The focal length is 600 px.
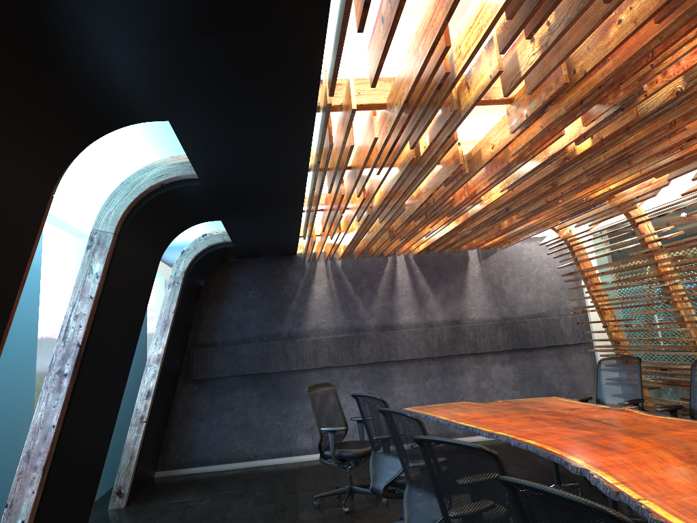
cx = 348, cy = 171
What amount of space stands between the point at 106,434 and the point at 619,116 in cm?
515

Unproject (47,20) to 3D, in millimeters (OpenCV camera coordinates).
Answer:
(-1191, -599, 2365)

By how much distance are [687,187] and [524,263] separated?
10.1 feet

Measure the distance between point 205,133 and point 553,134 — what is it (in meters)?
2.32

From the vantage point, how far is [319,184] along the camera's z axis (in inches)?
196

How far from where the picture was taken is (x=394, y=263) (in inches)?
387

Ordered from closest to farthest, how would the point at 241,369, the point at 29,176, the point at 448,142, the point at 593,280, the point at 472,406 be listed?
1. the point at 29,176
2. the point at 448,142
3. the point at 472,406
4. the point at 593,280
5. the point at 241,369

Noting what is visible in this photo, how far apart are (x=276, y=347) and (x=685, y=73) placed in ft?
24.3

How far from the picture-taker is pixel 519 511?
6.66 ft

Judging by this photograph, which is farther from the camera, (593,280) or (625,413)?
(593,280)

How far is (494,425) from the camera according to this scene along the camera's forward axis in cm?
550

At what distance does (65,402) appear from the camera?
4334mm

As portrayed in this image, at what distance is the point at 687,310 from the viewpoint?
669 centimetres

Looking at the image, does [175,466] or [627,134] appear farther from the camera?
[175,466]

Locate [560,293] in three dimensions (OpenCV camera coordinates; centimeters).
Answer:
(354, 204, 998)

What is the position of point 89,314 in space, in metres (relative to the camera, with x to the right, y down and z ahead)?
(-1.95, 1.08, 4.49)

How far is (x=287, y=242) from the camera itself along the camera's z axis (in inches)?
324

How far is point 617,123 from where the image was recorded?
158 inches

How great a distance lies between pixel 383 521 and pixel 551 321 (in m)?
5.19

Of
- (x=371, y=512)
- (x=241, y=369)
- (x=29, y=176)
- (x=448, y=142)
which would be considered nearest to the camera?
(x=29, y=176)

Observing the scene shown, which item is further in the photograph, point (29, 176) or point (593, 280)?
point (593, 280)

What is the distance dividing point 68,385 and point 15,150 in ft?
7.45

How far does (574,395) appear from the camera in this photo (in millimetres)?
9543
